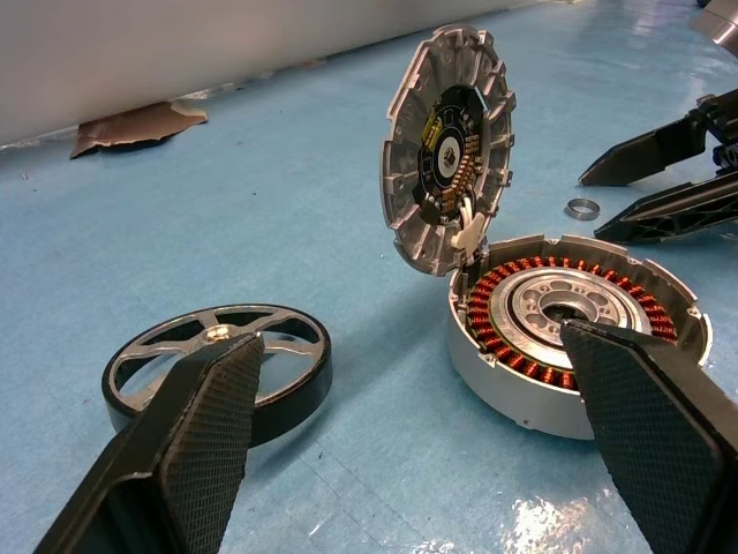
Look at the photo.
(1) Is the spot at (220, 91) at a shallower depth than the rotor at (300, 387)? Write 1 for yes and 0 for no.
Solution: 0
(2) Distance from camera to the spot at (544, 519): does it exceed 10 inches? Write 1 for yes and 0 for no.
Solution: 0
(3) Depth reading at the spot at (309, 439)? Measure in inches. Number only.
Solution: 6.6
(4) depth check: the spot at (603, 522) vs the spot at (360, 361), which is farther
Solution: spot at (360, 361)
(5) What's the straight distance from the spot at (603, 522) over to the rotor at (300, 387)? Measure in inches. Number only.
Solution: 4.2
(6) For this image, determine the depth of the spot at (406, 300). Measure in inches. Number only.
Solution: 9.0
